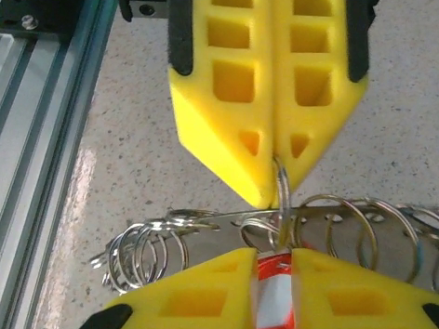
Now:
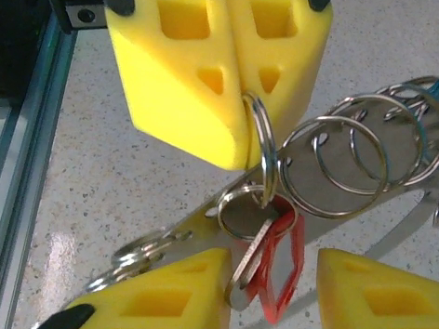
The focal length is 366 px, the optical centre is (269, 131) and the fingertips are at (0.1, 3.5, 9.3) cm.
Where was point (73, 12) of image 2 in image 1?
[135, 6]
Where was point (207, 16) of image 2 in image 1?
[254, 80]
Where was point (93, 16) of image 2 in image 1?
[153, 10]
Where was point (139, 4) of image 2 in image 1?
[197, 64]
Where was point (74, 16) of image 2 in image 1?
[136, 9]
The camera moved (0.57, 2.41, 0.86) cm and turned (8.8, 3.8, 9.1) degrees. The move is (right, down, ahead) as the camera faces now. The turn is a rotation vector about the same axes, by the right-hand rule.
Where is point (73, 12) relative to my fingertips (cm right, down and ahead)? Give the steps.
Same point in image 1: (135, 6)
Lens distortion: small
Without the rotation = (135, 6) rotated by (-8.8, -3.8, -9.1) degrees = (98, 87)
Disparity in y = 87 - 12 = 75 px
Pixels from centre = 87 - 131 = -44 px
Depth = (focal length × move down - pixels from centre × move ahead) / disparity = (366 × 2.41 - (-44) × 0.86) / 75 = (882.06 - (-37.84)) / 75 = 919.9 / 75 = 12.3 cm
Right of the camera = (x - centre x) × depth / focal length = (73 - 269) × 12.3 / 366 = -6.6 cm
Down from the camera = (y - centre y) × depth / focal length = (12 - 131) × 12.3 / 366 = -4.0 cm
From the fingertips = (right, down, depth) - fingertips = (-6.6, -4.0, 12.3) - (0.1, 3.5, 9.3) = (-6.7, -7.5, 3.0) cm
Between the fingers? no
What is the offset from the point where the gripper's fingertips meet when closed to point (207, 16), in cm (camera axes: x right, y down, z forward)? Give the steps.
Same point in image 1: (254, 80)
Lens distortion: small
Without the rotation = (254, 80) rotated by (-8.8, -3.8, -9.1) degrees = (226, 141)
Disparity in y = 141 - 16 = 125 px
Pixels from centre = 141 - 131 = 10 px
Depth = (focal length × move down - pixels from centre × move ahead) / disparity = (366 × 2.41 - 10 × 0.86) / 125 = (882.06 - 8.6) / 125 = 873.46 / 125 = 7.0 cm
Right of the camera = (x - centre x) × depth / focal length = (207 - 269) × 7.0 / 366 = -1.2 cm
Down from the camera = (y - centre y) × depth / focal length = (16 - 131) × 7.0 / 366 = -2.2 cm
From the fingertips = (right, down, depth) - fingertips = (-1.2, -2.2, 7.0) - (0.1, 3.5, 9.3) = (-1.3, -5.7, -2.3) cm
Between the fingers? no
